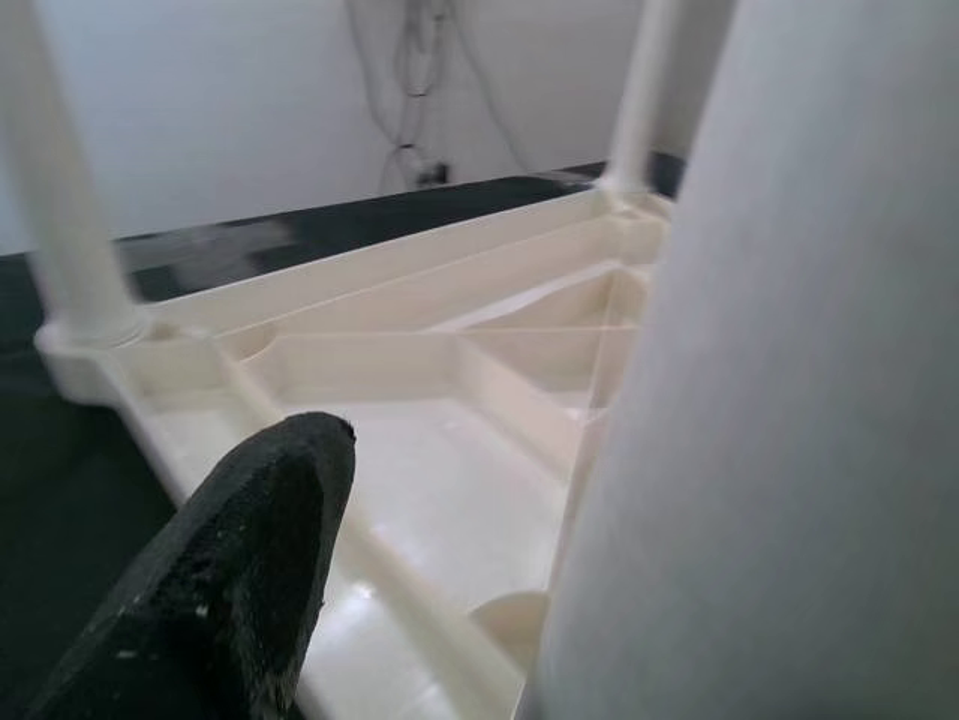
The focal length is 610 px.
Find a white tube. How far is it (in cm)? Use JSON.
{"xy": [92, 308], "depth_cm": 30.3}
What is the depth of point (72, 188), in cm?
28.7
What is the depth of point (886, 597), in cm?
4.9
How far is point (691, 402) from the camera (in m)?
0.06
